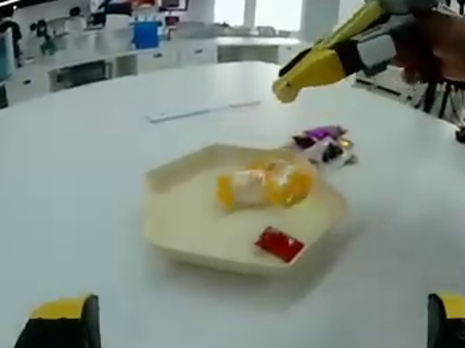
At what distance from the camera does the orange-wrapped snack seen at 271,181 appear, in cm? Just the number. 32.0
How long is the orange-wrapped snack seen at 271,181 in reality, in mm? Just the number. 109
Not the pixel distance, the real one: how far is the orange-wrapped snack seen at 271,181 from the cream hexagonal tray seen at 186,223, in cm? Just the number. 10.7
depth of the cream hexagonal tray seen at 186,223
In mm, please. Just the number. 278
